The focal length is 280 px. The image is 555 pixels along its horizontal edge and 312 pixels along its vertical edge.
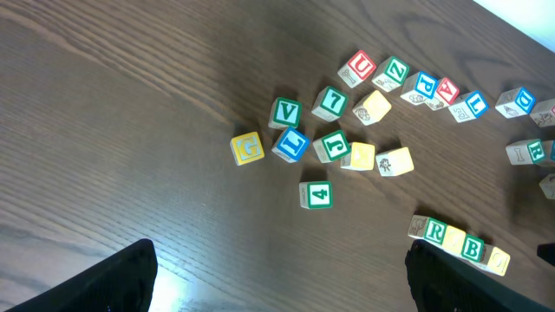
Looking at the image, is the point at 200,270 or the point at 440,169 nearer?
the point at 200,270

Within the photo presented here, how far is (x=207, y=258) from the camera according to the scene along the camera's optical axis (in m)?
0.320

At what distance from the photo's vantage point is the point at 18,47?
0.974 feet

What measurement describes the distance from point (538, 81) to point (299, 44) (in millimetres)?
407

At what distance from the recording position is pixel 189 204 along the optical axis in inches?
12.63

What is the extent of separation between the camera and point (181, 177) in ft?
1.055

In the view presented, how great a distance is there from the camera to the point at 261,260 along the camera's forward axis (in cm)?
33.3

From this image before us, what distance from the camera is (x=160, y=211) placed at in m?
0.313

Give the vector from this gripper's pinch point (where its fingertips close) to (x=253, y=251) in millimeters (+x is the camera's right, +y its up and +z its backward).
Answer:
(-30, -79, -237)

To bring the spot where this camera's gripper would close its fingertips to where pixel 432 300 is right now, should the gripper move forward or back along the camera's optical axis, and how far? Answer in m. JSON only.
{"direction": "back", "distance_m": 0.017}

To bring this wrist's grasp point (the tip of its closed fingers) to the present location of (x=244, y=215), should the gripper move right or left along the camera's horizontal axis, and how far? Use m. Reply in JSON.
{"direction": "left", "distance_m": 0.041}

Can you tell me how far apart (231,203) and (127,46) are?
0.712ft

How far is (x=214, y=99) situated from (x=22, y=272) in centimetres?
26.4

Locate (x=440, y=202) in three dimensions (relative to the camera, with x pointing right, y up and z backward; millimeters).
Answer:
(228, -65, -395)

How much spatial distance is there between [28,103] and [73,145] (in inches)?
2.44

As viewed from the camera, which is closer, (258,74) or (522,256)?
(258,74)

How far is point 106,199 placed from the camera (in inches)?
11.90

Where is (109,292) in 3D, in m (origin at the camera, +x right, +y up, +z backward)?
(-0.045, -0.036, -0.074)

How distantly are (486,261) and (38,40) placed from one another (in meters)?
0.601

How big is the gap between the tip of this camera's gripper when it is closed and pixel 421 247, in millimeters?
47

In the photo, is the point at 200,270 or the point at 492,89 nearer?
the point at 200,270

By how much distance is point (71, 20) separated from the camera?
0.310m

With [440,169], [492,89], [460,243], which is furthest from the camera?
[492,89]

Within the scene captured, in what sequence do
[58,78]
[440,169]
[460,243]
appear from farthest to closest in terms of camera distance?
[440,169], [460,243], [58,78]

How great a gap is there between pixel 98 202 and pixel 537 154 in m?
0.578

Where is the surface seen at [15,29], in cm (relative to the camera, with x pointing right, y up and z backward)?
(-28.1, 13.6, -29.8)

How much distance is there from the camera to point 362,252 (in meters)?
0.362
